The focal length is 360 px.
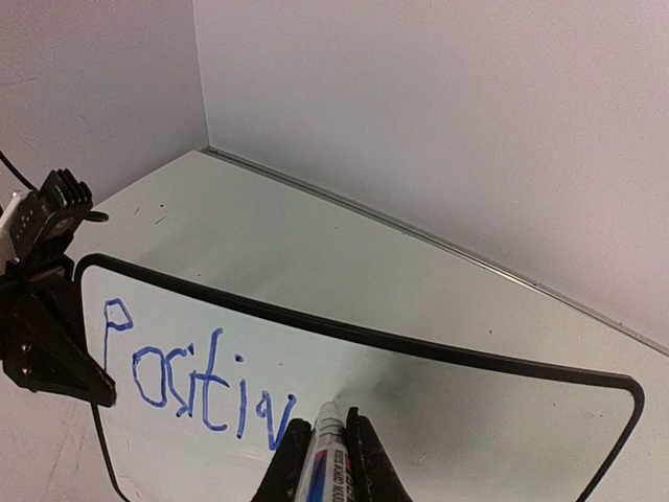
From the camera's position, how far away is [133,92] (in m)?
0.552

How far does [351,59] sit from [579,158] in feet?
1.055

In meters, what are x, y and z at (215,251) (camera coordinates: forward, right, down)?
(0.479, -0.152, -0.001)

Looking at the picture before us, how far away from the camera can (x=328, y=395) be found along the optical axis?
0.146 meters

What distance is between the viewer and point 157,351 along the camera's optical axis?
164mm

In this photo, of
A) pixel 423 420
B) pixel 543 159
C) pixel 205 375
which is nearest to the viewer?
pixel 423 420

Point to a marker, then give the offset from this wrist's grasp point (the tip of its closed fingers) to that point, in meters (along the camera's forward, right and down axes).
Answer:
(326,455), offset (-0.021, -0.002, -0.005)

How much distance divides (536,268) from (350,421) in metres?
0.462

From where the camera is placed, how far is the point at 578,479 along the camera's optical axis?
129mm

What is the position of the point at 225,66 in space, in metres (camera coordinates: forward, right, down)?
(0.602, -0.192, -0.351)

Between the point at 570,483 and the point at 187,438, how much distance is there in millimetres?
209

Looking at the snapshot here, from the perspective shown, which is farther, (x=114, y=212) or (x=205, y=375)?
(x=114, y=212)

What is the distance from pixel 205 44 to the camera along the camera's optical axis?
1.970ft

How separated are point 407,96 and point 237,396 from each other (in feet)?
1.363

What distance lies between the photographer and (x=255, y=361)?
15.1 cm

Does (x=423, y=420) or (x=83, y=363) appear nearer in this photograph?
(x=423, y=420)

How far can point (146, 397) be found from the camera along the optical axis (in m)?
0.174

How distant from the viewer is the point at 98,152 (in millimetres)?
543

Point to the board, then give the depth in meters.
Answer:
(471,418), 0.134 meters
